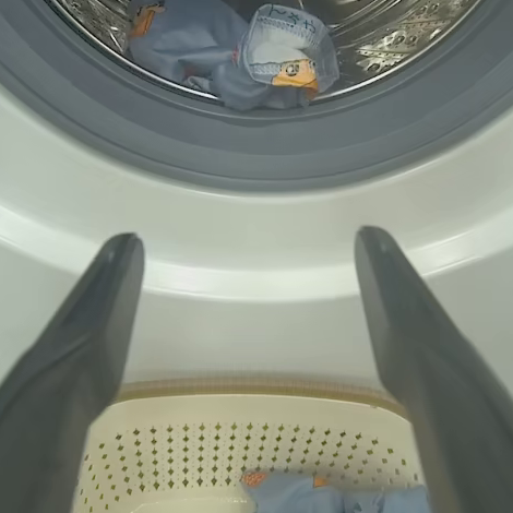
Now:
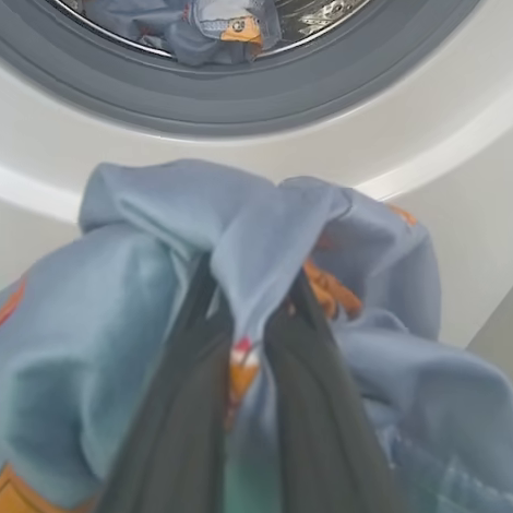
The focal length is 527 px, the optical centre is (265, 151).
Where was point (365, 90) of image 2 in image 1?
[436, 145]
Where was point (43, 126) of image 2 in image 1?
[75, 178]
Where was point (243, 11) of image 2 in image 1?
[298, 53]
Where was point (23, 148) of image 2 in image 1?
[54, 202]
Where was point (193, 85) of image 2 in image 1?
[240, 136]
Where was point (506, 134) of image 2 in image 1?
out of view
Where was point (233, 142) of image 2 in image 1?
[282, 199]
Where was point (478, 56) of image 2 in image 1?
out of view
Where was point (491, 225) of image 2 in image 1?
out of view
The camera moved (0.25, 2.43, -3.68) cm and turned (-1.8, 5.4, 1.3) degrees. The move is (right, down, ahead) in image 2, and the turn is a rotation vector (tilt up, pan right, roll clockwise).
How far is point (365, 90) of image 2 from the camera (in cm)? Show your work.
Same point in image 1: (436, 145)
Lens distortion: small
With the camera's turn undone = (436, 145) rotated by (1.8, -5.4, -1.3) degrees = (382, 126)
Parallax in y = 126 - 90 = 36 px
Pixels from centre = 126 - 151 = -25 px
Depth = (focal length * move down - pixels from centre * move ahead) / parallax = (527 * 2.43 - (-25) * (-3.68)) / 36 = (1280.61 - 92) / 36 = 1188.61 / 36 = 33.0 cm
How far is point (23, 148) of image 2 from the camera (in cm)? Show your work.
Same point in image 1: (54, 202)
Lens distortion: small
With the camera's turn undone = (54, 202) rotated by (1.8, -5.4, -1.3) degrees = (-4, 193)
Parallax in y = 193 - 148 = 45 px
Pixels from centre = 193 - 151 = 42 px
Depth = (focal length * move down - pixels from centre * move ahead) / parallax = (527 * 2.43 - 42 * (-3.68)) / 45 = (1280.61 - (-154.56)) / 45 = 1435.17 / 45 = 31.9 cm
